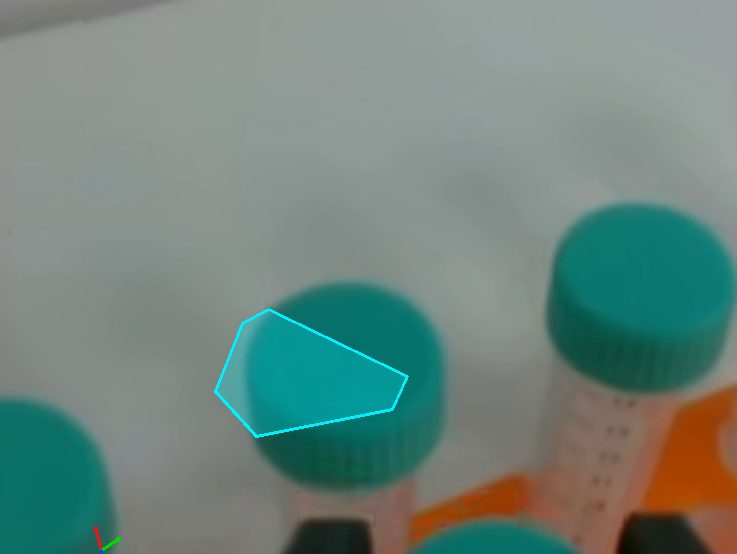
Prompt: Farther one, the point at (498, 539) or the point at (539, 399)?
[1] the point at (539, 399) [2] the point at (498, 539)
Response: [1]

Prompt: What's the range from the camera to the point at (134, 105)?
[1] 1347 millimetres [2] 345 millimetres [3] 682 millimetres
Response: [2]

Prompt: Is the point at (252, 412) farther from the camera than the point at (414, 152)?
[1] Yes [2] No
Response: [2]

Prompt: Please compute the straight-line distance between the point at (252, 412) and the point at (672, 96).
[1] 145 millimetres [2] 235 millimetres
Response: [2]

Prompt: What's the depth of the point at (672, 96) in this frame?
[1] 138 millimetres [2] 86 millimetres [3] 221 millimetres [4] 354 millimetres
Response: [4]

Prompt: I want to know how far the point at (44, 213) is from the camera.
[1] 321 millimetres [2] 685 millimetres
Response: [1]

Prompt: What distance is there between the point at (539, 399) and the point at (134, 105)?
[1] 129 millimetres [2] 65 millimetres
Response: [1]

